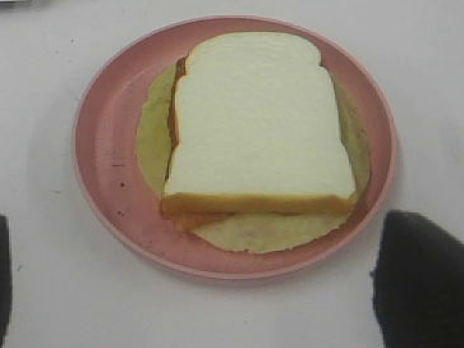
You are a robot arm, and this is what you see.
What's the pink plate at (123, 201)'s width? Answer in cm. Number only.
20.7
